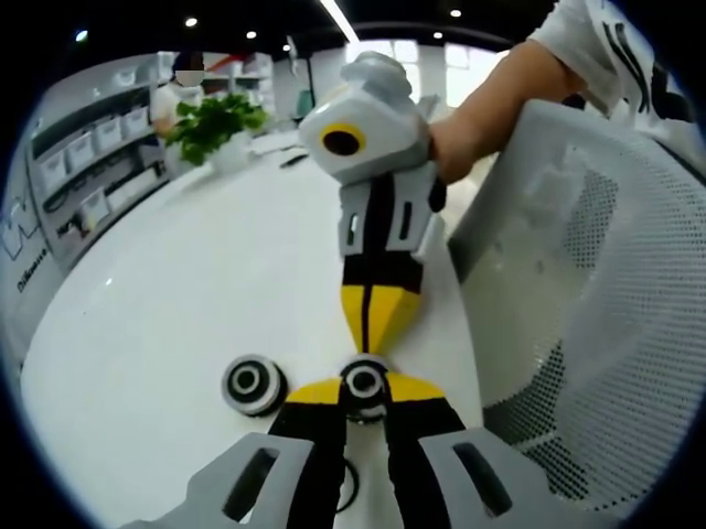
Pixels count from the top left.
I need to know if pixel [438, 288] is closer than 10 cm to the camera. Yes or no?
no

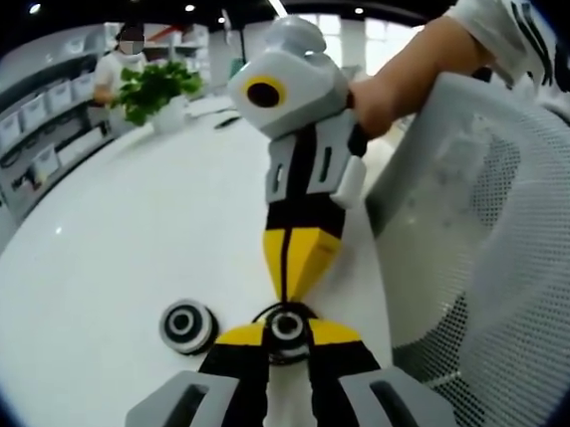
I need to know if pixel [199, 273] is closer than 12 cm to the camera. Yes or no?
no

